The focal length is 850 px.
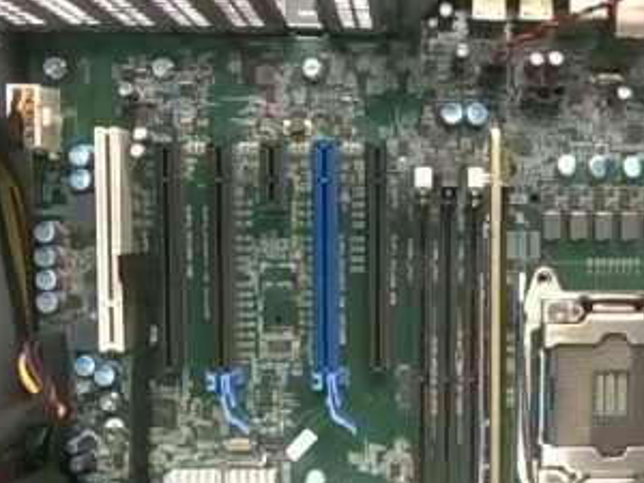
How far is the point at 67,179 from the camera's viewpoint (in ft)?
1.167

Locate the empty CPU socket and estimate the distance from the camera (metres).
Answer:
[608, 389], 0.330 metres

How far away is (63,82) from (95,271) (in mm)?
75

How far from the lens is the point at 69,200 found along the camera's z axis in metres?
0.352

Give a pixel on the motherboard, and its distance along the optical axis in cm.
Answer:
(277, 325), 34.8 cm

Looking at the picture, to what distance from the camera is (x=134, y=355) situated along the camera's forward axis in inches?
13.51

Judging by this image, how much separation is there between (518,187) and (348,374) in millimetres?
102

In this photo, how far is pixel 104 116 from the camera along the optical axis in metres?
0.355

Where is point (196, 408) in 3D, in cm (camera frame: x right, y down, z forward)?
(-5.0, 6.9, 35.2)

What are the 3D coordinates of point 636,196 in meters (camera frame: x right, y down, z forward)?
(0.127, -0.019, 0.330)

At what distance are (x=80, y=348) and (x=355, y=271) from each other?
4.47 inches

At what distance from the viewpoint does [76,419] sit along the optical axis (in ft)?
1.174

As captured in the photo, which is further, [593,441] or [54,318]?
[54,318]

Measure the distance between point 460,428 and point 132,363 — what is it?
0.436 feet

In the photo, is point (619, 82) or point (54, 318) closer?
point (619, 82)

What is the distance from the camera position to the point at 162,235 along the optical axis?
1.133 ft

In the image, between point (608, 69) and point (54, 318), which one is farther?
point (54, 318)

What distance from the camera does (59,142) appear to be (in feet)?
1.160

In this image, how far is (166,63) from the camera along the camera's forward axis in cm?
35.1
